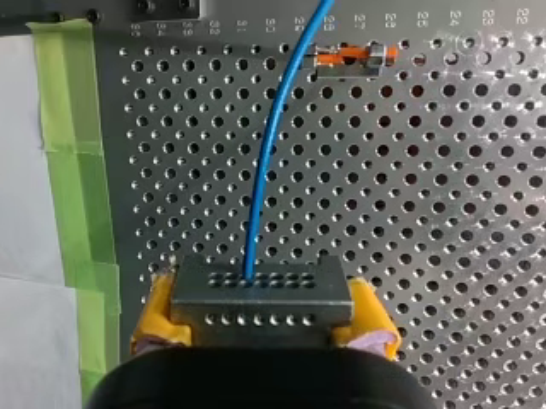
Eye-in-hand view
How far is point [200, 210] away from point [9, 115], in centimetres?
Approx. 17.4 centimetres.
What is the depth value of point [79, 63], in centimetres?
Approx. 38.9 centimetres.
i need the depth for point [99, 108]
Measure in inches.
Approx. 15.6 inches.
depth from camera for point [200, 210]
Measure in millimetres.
Approx. 402 millimetres.
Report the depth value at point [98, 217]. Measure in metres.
Approx. 0.419 metres.
